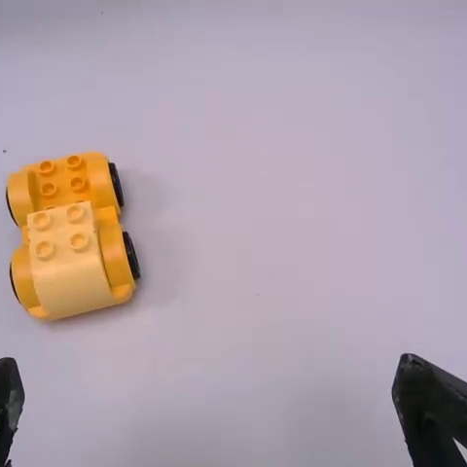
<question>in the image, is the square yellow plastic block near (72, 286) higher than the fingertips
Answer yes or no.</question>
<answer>yes</answer>
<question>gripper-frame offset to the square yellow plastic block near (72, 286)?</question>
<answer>left by 2.5 in; down by 1.0 in; forward by 3.1 in</answer>
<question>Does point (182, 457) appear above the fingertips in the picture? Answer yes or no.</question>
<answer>no</answer>
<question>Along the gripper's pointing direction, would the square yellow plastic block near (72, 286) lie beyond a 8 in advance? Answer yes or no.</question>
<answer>no</answer>
